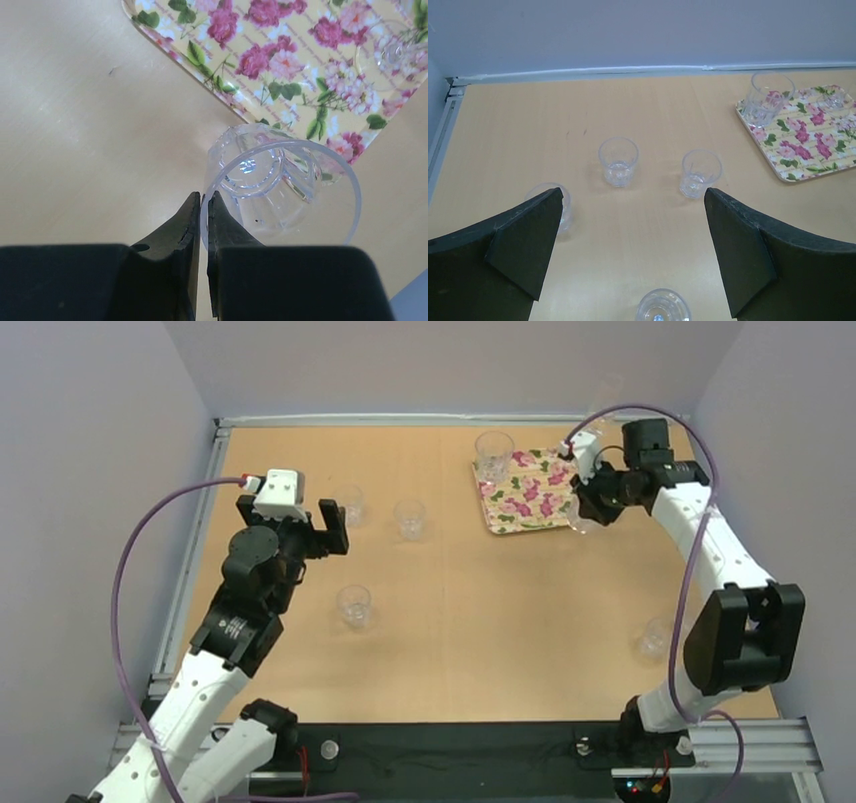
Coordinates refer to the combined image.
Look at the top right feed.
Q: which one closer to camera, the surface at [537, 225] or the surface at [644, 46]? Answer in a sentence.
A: Between the surface at [537, 225] and the surface at [644, 46], the one more in the foreground is the surface at [537, 225].
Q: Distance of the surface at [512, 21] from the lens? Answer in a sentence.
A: Judging by eye, the surface at [512, 21] is 51.4 centimetres from the camera.
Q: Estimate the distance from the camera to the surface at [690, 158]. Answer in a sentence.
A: In this image, the depth of the surface at [690, 158] is roughly 45.8 centimetres.
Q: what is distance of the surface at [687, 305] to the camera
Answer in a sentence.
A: The surface at [687, 305] has a depth from the camera of 35.7 centimetres.
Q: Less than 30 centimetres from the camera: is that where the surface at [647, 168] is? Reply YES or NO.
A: NO
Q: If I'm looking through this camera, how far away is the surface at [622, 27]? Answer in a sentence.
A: The surface at [622, 27] has a depth from the camera of 55.6 centimetres.
